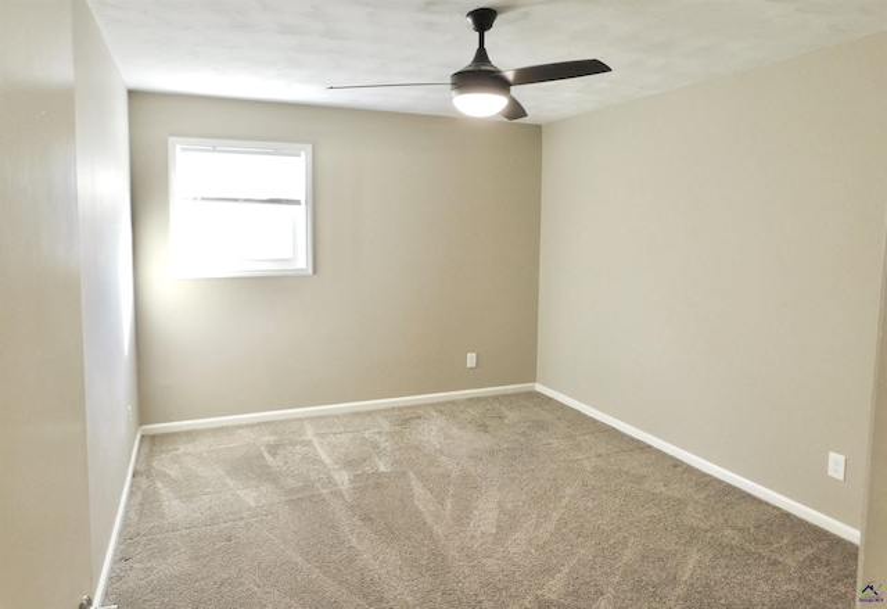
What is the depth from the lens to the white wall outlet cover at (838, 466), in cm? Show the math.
Opposite edges: (837, 453), (835, 479)
Actual size across the view: about 13.0 cm
Size in the image = sqrt((837 - 835)^2 + (479 - 453)^2) = 26 px
Focal length: about 600 px
Distance from the camera = focal length * actual size / size in the image = 600 * 13.0 / 26 = 300.0 cm
